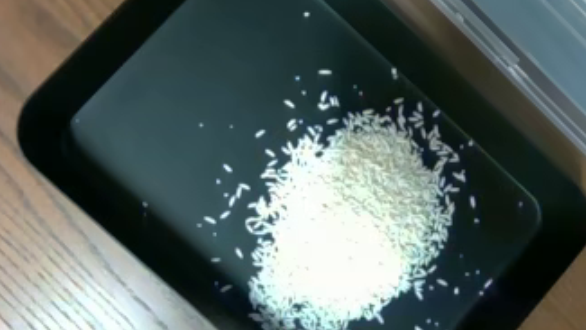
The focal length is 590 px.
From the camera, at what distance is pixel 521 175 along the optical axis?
35.5 cm

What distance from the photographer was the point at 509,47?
0.357m

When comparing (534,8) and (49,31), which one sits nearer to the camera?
(534,8)

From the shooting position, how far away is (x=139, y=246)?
338 mm

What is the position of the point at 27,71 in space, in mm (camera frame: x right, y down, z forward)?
(-152, -54, 342)

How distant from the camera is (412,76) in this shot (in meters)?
0.353

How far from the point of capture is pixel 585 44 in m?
0.279

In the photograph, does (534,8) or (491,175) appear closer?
(534,8)

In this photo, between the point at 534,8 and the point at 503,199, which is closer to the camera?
the point at 534,8

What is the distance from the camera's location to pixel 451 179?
352 millimetres

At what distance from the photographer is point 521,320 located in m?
0.337

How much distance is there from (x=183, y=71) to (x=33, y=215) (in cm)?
11.8

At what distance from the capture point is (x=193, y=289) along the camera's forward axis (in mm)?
337

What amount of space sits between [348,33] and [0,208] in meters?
0.225

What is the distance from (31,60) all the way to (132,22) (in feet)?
0.205

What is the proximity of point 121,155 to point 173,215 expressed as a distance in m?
0.046

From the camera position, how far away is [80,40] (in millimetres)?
344

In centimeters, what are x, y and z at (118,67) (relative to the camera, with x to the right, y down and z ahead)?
(-10.1, -5.6, 34.3)

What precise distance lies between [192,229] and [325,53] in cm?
13.1

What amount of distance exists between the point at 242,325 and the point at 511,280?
6.45 inches

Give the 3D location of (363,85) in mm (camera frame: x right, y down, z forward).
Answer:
(43, -48, 351)
